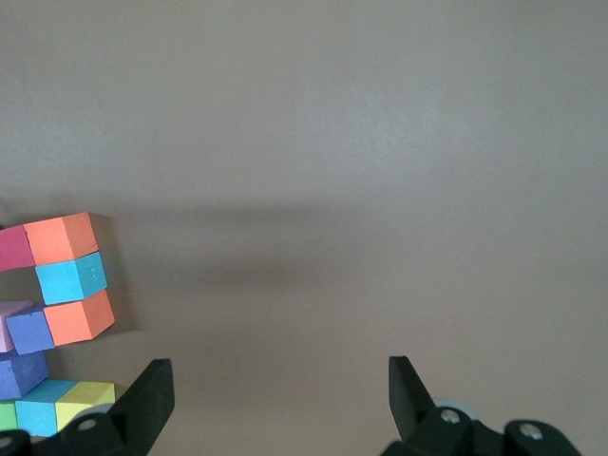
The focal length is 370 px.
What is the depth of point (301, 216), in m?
0.549
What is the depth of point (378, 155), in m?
0.529
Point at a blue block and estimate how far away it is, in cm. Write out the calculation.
Pixel: (66, 280)
Edge pixels: (67, 262), (77, 299)
Span in the image = √((77 − 67)² + (299 − 262)²) = 38 px
True span ≈ 5.6 cm
Distance = focal length × true span ÷ span in the image = 370 × 5.6 ÷ 38 = 54.5 cm
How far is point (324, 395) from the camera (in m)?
0.595
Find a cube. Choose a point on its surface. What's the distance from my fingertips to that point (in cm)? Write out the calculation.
Where the fingertips would meet: pixel (282, 363), depth ≈ 16.4 cm
Cube: pixel (28, 327), depth ≈ 53.2 cm
Ahead = object depth − fingertip depth = 53.2 − 16.4 = 36.8 cm
Right of the fingertips ≈ -39.4 cm
Down from the fingertips ≈ 8.3 cm
Total distance = √(ahead² + right² + down²) = √(36.8² + (-39.4)² + 8.3²) = 54.5 cm
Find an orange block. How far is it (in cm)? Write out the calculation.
Pixel: (64, 237)
Edge pixels: (57, 217), (65, 260)
Span in the image = √((65 − 57)² + (260 − 217)²) = 44 px
True span ≈ 6.1 cm
Distance = focal length × true span ÷ span in the image = 370 × 6.1 ÷ 44 = 51.3 cm
